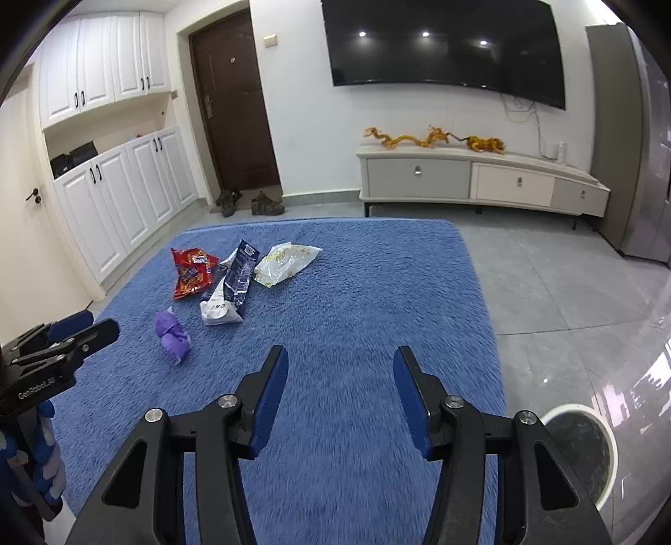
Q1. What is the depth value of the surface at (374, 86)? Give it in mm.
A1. 1196mm

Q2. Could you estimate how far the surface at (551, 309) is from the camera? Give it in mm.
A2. 777mm

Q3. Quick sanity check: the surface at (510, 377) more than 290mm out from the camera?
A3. Yep

